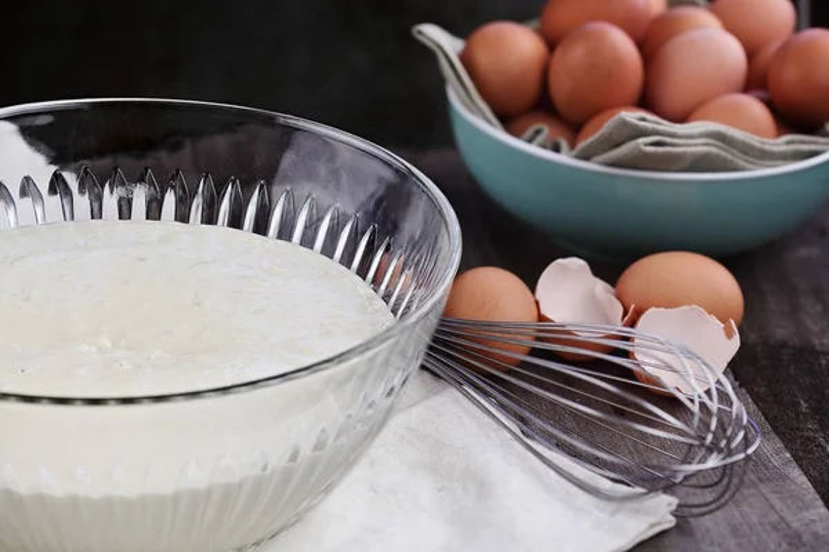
how far away is the metal wire whisk from the camera in this shot
I need it in cm. Answer: 74.3 cm
So which is further, the spot at <317, 330> or the cracked eggshell seen at <690, 337>? Answer: the cracked eggshell seen at <690, 337>
camera to the spot at <615, 15> longer than camera to the spot at <495, 465>? Yes or no? Answer: yes
Could you estimate how far the brown egg seen at <681, 286> is from the camera in cm? Answer: 76.9 cm
Give me the direct distance from the cracked eggshell seen at <690, 337> to the metal wire whisk seen at <607, 407>. I need it in cm. Answer: 4.8 cm
